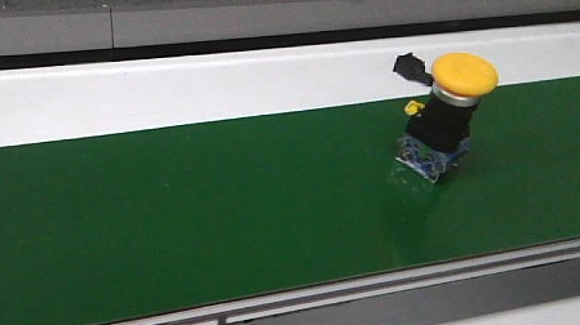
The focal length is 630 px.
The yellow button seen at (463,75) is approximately 35 millimeters in width.
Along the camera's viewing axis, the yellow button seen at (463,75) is 359 millimeters out.
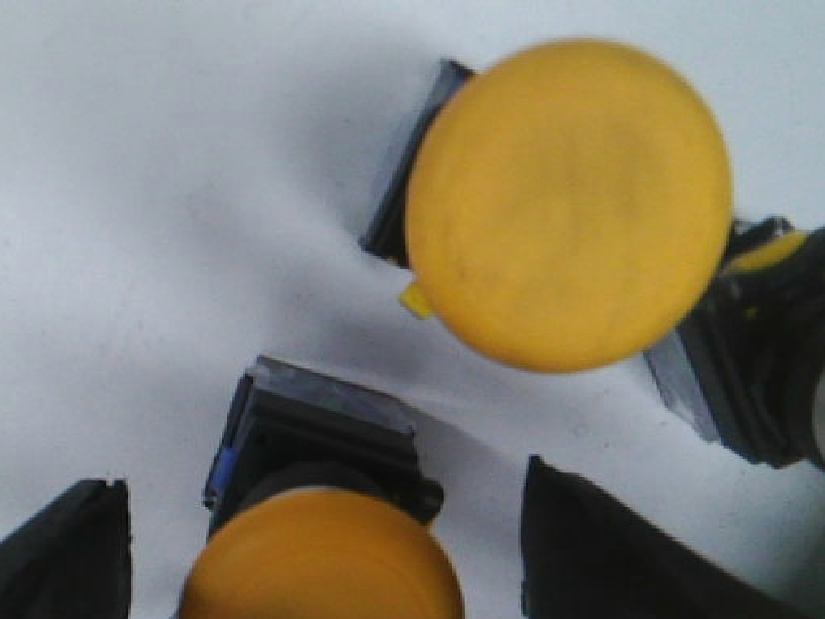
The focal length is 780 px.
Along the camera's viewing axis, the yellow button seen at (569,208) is 92 millimeters out.
